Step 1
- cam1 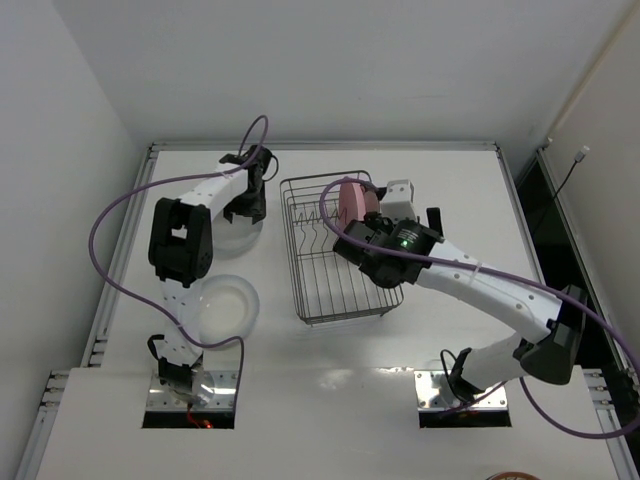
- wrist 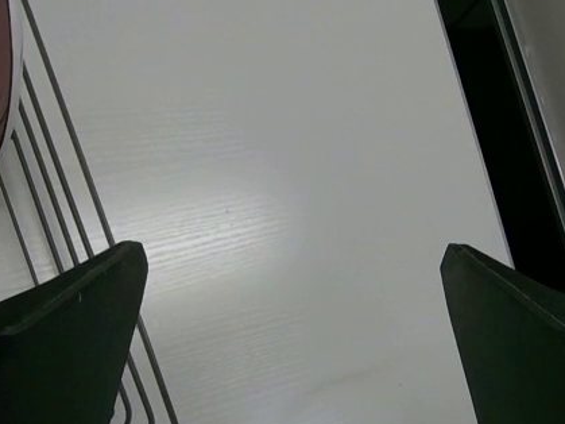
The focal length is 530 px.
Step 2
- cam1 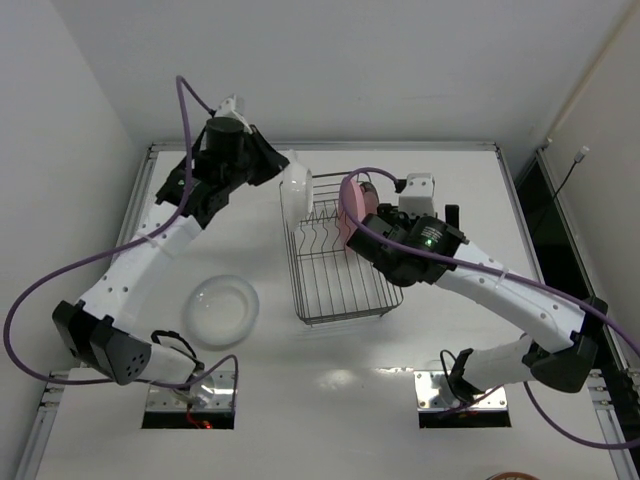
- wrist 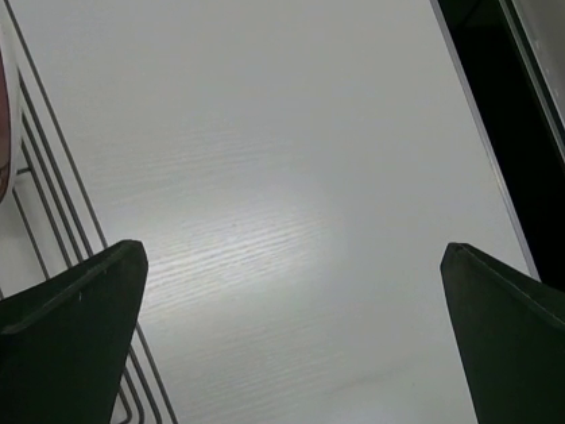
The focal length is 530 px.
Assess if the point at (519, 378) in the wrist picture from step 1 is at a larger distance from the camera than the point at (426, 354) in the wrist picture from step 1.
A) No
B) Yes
A
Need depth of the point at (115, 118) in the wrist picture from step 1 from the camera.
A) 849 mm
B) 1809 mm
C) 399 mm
C
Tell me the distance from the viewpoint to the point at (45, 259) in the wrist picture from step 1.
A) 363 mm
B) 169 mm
A
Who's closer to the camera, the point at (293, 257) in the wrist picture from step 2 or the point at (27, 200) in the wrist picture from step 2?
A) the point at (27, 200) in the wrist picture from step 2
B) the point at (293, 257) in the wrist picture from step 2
A
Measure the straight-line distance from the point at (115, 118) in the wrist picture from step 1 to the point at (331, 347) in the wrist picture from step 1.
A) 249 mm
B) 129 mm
A
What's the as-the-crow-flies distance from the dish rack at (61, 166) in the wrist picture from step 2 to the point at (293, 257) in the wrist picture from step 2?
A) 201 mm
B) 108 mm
A
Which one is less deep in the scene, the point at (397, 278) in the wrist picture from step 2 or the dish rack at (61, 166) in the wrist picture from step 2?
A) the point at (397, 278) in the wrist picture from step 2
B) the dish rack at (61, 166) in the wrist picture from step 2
B
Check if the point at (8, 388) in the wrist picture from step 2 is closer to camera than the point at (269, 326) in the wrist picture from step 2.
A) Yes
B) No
A
